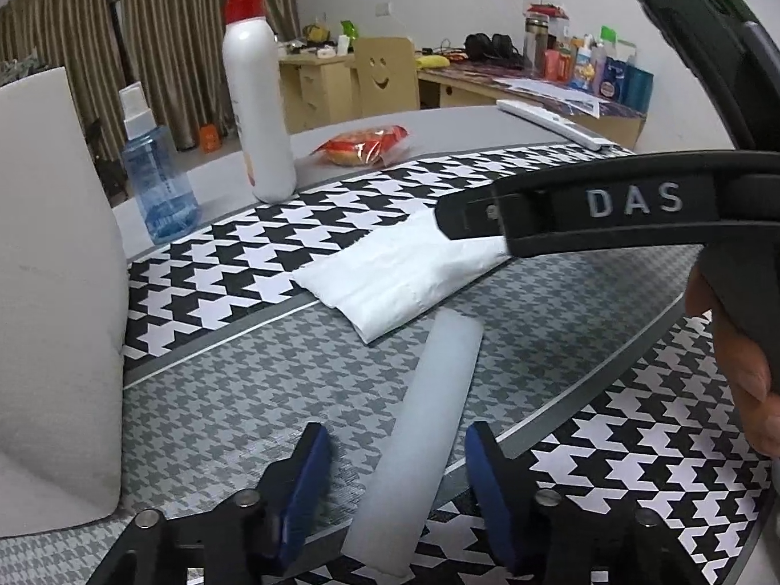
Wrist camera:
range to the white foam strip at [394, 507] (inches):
4.1
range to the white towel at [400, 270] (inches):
6.5
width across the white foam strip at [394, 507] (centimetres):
2.2
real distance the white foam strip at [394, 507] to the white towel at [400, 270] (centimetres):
10.6
